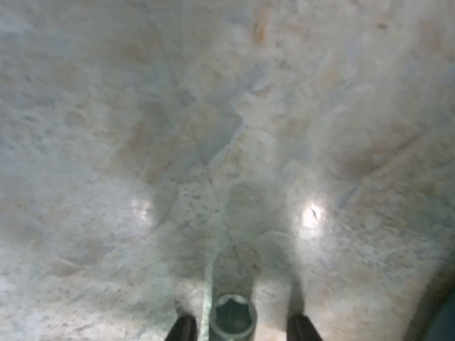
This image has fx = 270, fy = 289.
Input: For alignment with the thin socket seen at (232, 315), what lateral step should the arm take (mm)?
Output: left 3 mm
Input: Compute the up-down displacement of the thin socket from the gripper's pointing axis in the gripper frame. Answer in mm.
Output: up 16 mm
